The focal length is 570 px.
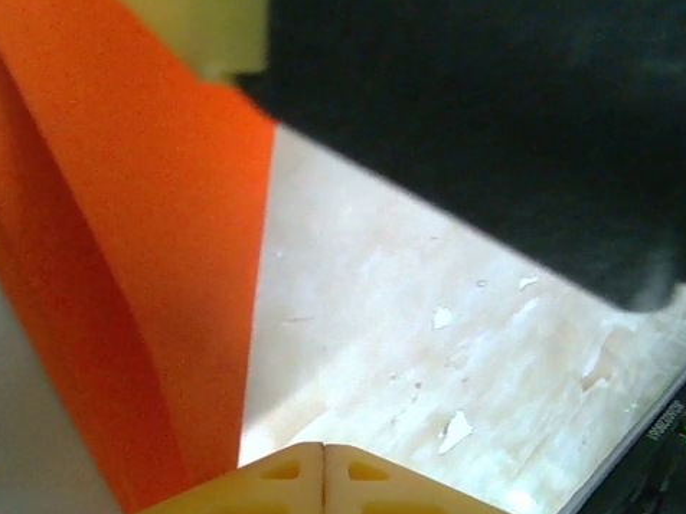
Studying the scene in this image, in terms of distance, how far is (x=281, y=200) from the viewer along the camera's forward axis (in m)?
0.092

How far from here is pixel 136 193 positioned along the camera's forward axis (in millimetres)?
72

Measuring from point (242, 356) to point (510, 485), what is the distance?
0.150 m

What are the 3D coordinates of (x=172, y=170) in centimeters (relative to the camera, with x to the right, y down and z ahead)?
(-2.3, -1.1, 7.4)

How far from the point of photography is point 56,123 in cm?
6.3

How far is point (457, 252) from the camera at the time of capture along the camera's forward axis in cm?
13.3

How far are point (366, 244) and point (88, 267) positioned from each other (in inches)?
2.12

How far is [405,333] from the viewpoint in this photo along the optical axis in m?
0.128

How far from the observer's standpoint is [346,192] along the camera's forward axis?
0.102 metres

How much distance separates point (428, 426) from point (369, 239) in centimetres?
6.4

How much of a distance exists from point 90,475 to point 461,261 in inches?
3.57

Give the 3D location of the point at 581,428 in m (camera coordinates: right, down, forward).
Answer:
(0.101, 0.073, 0.241)

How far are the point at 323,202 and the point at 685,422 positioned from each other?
0.339 m

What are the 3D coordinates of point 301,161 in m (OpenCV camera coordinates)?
(-0.007, -0.015, 0.092)

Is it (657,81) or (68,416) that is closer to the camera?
(657,81)

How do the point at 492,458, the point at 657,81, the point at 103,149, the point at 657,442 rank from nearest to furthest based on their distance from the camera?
the point at 657,81
the point at 103,149
the point at 492,458
the point at 657,442

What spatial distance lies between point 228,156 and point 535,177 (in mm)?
51

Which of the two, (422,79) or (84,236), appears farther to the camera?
(84,236)

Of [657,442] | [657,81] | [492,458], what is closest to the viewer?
[657,81]

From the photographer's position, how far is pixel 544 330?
182 mm

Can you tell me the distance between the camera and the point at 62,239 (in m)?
0.068

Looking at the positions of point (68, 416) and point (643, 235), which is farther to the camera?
point (68, 416)

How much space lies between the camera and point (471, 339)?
5.94 inches
